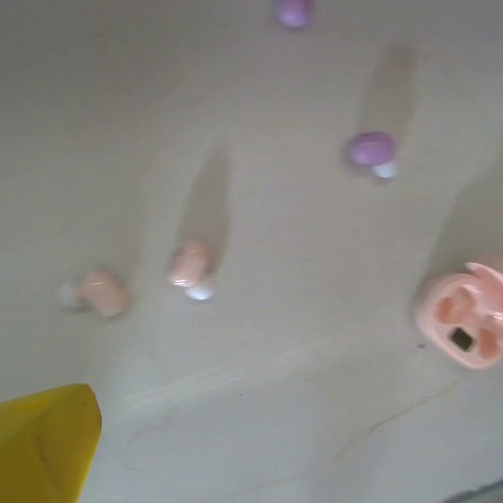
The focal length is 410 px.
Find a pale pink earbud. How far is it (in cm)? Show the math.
Location: (102, 292)
Edges: (65, 284), (130, 299)
Span in pixels = sqrt((130 - 65)^2 + (299 - 284)^2) = 67 px
Real span ≈ 2.8 cm
Depth = focal length * real span / span in pixels = 410 * 2.8 / 67 = 17.1 cm
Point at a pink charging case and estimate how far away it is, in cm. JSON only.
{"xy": [467, 311], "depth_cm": 21.0}
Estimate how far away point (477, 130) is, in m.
0.22
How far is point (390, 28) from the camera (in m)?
0.20
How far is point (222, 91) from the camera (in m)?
0.18
